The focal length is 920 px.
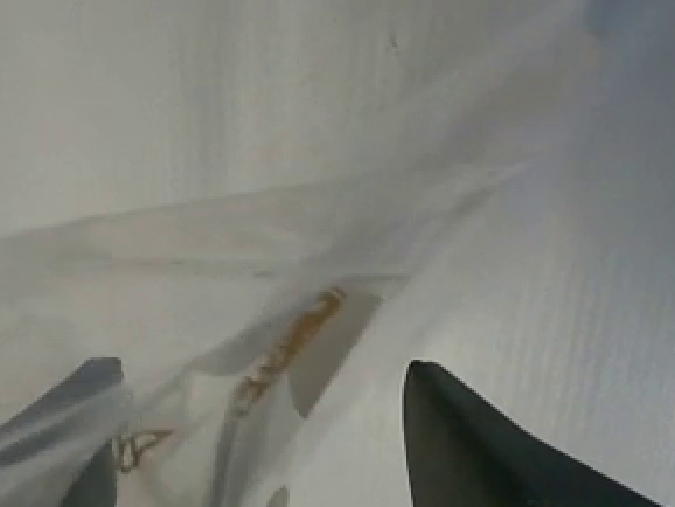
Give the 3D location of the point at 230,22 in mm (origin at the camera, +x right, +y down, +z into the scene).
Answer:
(-30, -64, 252)

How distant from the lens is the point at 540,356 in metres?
0.242

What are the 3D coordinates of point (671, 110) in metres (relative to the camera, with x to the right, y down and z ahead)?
(0.076, -0.033, 0.215)

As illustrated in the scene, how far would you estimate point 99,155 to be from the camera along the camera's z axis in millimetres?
279

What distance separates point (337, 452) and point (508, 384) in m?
0.058

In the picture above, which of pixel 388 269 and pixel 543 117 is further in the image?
pixel 388 269

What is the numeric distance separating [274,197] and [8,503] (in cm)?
17.8

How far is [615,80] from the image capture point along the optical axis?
21.8 cm

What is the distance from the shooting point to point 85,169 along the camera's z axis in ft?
0.927

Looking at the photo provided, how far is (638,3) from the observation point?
0.695ft

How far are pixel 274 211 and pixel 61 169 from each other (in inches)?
2.99

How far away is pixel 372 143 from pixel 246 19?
1.93 inches

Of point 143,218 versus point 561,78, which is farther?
point 143,218

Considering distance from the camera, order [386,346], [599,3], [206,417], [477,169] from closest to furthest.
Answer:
[599,3]
[477,169]
[386,346]
[206,417]

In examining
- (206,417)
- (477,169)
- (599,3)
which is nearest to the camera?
(599,3)

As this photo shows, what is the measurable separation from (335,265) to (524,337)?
0.179ft

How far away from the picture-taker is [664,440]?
235 millimetres

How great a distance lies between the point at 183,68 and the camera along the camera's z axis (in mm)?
261

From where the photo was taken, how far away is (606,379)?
9.32 inches

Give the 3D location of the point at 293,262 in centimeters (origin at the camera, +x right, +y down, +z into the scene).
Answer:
(-1.3, 0.3, 26.1)

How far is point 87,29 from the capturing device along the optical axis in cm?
27.0

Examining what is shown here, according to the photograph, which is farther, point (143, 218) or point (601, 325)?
point (143, 218)

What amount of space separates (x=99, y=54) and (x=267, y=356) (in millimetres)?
103
